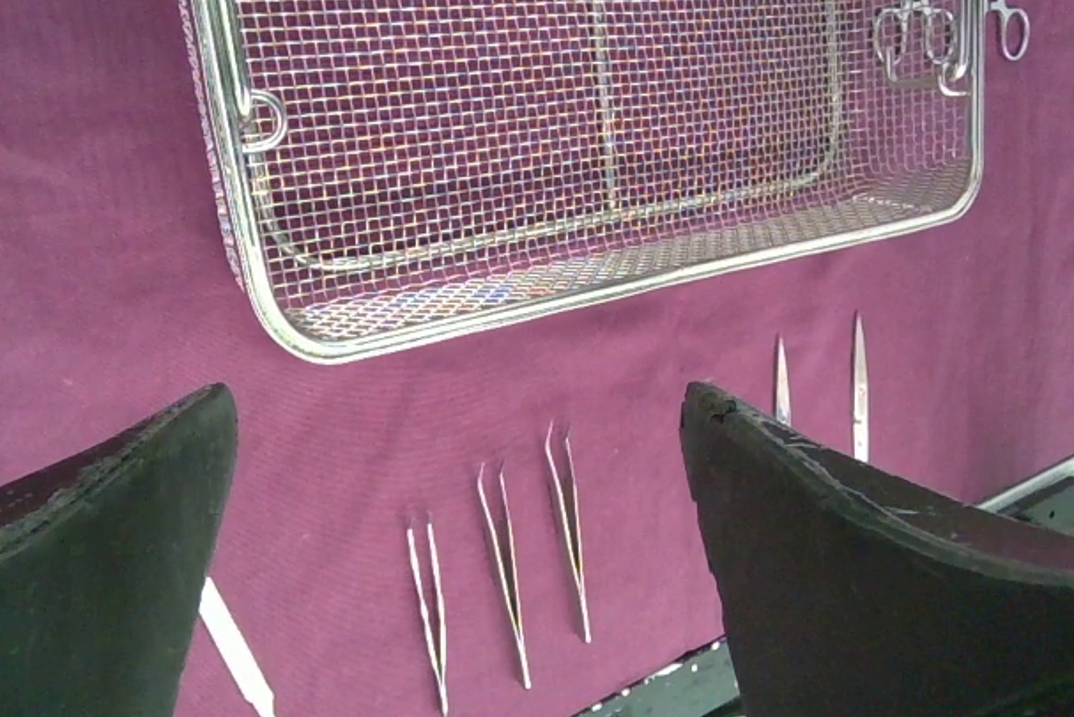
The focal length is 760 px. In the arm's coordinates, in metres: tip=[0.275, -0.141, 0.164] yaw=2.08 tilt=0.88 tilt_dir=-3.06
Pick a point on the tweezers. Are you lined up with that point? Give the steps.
Tweezers: pixel (563, 482)
Spot straight below the gripper: (329, 339)
Error right in the image ≈ 0.130 m
Error up in the image ≈ -0.085 m
Image right, in the arm's axes = (cos(yaw), sin(yaw)) = (cos(2.08), sin(2.08)) = (-0.487, 0.873)
Image up, in the arm's axes = (-sin(yaw), cos(yaw)) = (-0.873, -0.487)
Move = error right × image right + error up × image up = 0.130 × (-0.487, 0.873) + (-0.085) × (-0.873, -0.487) = (0.011, 0.155) m
Target = tip + move = (0.275, -0.141) + (0.011, 0.155) = (0.286, 0.014) m
Length of the move = √(0.011² + 0.155²) = 0.155 m
Lined up (within 0.02 m)? 0.155 ≥ 0.02, so no
